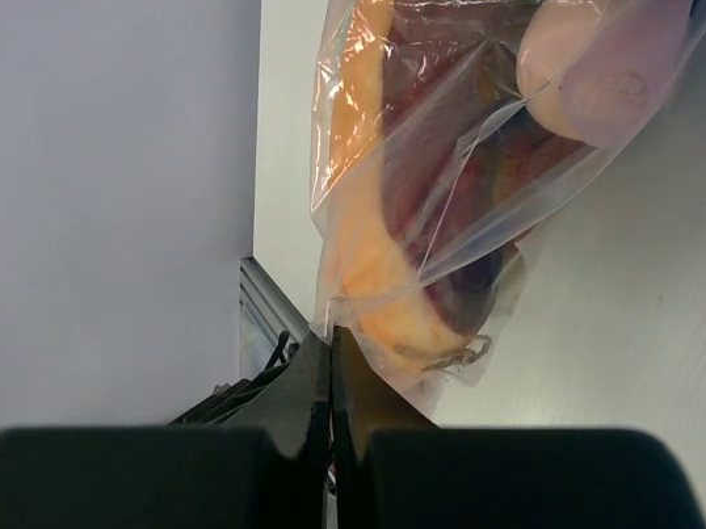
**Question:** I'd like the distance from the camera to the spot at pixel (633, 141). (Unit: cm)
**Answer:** The camera is 23.4 cm from the spot at pixel (633, 141).

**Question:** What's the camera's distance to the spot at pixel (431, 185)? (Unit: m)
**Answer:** Its depth is about 0.177 m.

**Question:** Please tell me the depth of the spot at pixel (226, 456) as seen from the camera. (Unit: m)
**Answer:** 0.039 m from the camera.

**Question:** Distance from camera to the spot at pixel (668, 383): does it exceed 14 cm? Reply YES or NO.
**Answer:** YES.

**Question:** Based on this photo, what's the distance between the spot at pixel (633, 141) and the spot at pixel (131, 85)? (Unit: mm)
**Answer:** That's roughly 550 mm.

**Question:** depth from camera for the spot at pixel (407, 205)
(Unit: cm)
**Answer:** Close to 17.8 cm.

